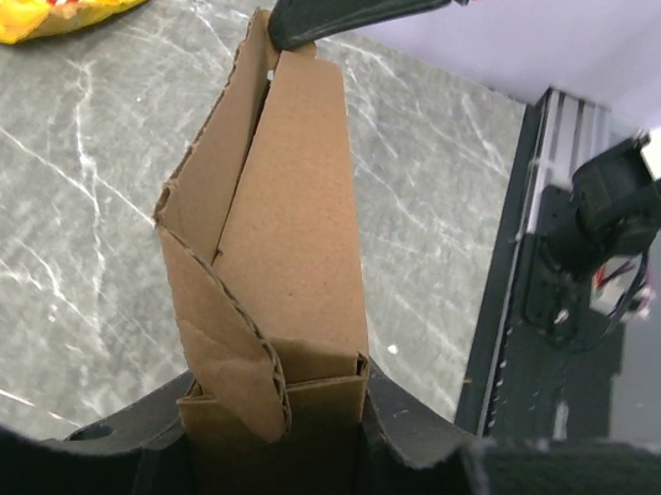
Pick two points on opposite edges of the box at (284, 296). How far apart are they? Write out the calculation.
True size ≈ 3.5 cm
Edge pixels: (174, 307), (363, 289)
Size in pixels = √((363 − 174)² + (307 − 289)²) = 190 px
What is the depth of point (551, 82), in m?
0.678
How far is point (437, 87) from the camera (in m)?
0.646
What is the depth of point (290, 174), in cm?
12.5
